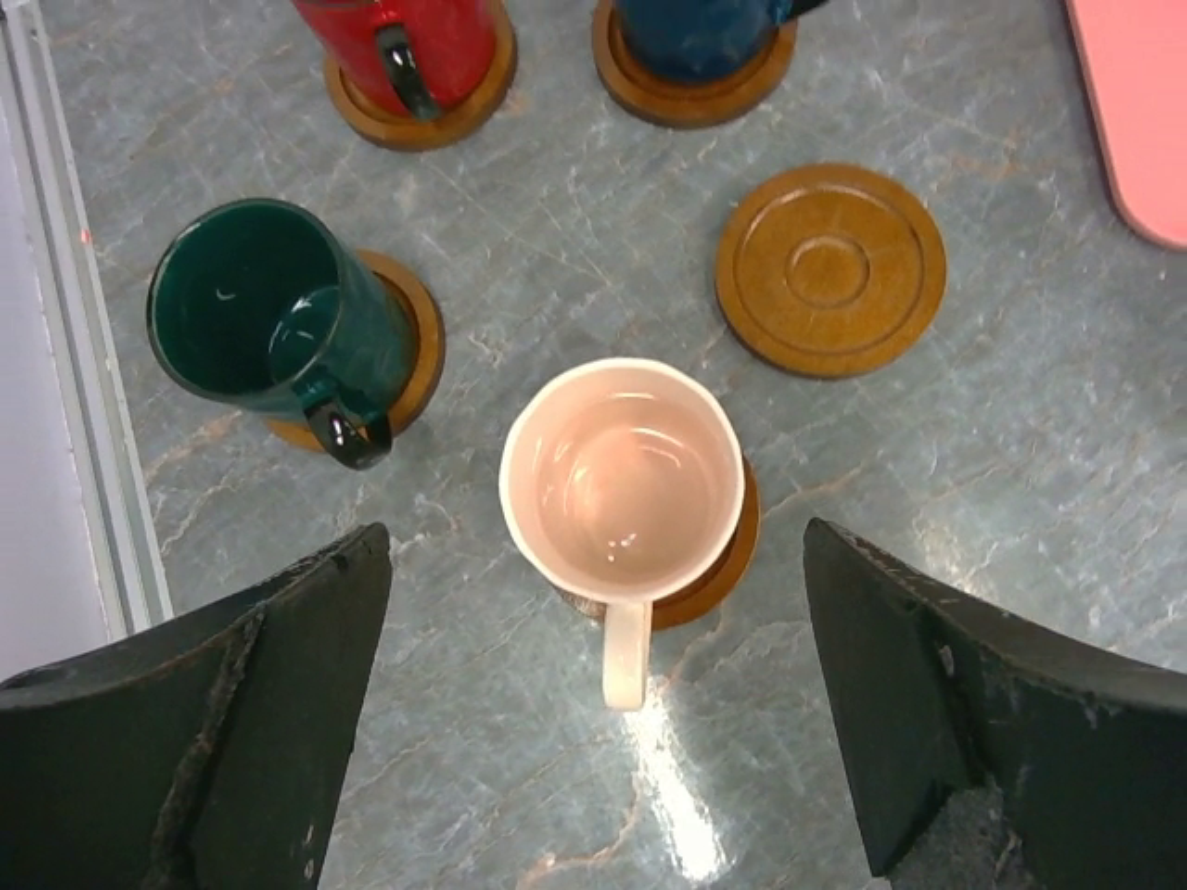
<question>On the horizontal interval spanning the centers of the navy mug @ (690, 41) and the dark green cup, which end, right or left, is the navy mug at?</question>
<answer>Right</answer>
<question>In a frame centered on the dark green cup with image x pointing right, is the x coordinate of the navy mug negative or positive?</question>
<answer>Positive</answer>
